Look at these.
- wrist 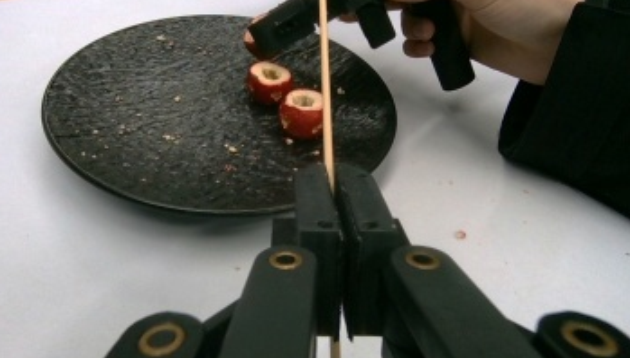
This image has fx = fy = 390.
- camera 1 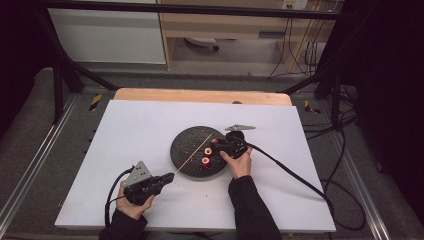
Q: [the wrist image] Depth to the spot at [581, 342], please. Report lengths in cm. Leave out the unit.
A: 5.9
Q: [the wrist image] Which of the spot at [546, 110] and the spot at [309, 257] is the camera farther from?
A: spot at [546, 110]
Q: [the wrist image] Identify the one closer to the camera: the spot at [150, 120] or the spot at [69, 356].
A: spot at [69, 356]
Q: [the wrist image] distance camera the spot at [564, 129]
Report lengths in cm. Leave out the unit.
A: 23.8
